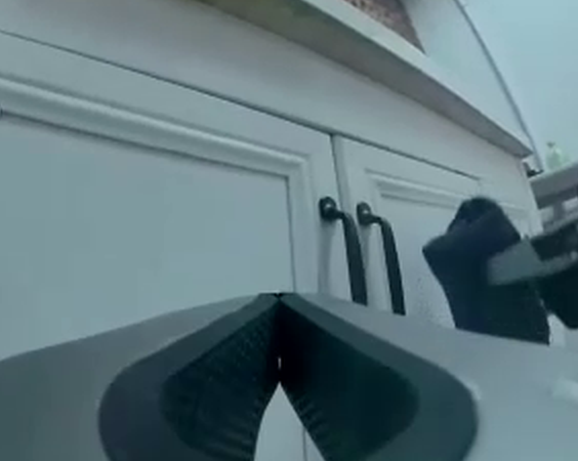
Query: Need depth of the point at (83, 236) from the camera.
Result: 0.138 m.
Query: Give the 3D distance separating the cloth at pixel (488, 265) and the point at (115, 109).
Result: 0.288 m.
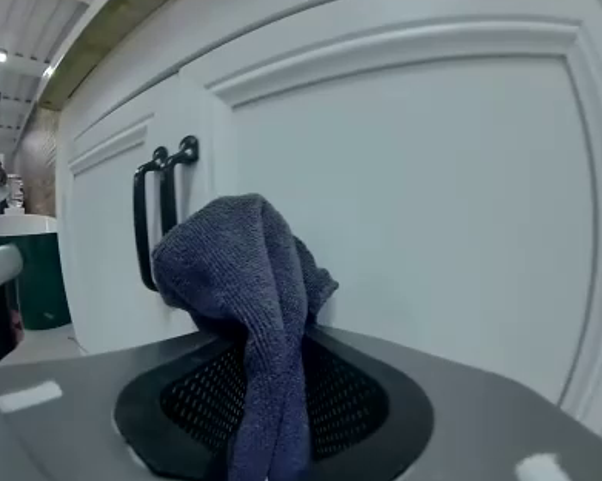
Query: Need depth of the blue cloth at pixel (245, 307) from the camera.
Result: 0.084 m.
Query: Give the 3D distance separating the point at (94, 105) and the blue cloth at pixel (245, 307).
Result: 0.303 m.
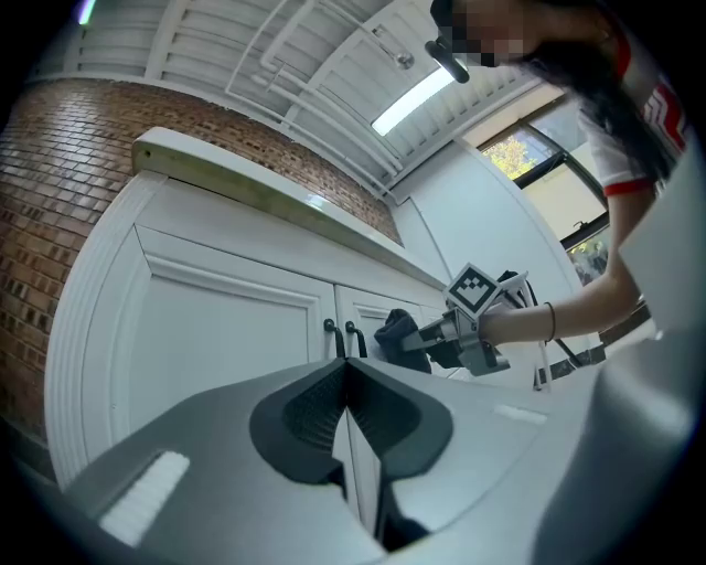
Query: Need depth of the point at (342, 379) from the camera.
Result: 0.099 m.
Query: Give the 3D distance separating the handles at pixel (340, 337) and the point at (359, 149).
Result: 2.370 m.
